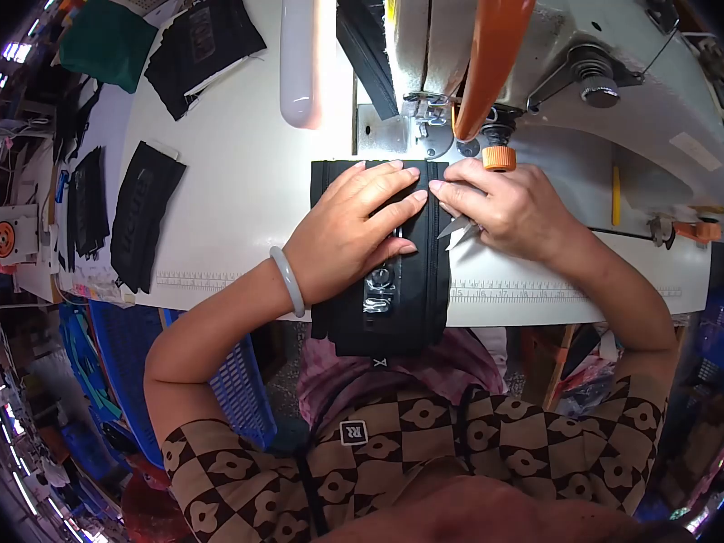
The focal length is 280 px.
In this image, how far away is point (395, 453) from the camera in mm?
235

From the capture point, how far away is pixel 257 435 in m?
0.69

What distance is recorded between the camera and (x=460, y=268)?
0.27 meters

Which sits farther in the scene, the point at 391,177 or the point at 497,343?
the point at 497,343

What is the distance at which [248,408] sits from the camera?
682 millimetres

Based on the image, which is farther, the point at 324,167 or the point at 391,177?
the point at 324,167

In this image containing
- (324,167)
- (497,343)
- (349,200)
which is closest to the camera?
(349,200)

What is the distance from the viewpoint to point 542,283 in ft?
0.85

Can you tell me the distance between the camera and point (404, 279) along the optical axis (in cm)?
26.7

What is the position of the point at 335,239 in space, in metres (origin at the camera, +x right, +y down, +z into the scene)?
(-0.021, -0.026, 0.223)

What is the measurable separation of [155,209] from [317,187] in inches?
8.81

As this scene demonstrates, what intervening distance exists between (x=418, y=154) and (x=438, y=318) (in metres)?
0.17

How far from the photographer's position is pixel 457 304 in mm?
272

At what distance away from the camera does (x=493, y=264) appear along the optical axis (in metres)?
0.26

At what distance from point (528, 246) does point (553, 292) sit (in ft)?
0.34

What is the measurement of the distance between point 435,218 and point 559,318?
0.592ft

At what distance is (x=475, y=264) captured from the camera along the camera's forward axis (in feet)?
0.87

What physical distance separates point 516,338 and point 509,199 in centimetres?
101.1

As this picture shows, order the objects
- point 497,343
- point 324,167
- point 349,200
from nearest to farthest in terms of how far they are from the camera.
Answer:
point 349,200, point 324,167, point 497,343

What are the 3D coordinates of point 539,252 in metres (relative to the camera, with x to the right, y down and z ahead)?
(0.155, -0.017, 0.206)

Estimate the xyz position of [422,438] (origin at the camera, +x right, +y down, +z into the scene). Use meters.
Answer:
(0.063, 0.175, 0.249)

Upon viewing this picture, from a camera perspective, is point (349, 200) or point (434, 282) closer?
point (349, 200)

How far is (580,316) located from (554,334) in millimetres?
397
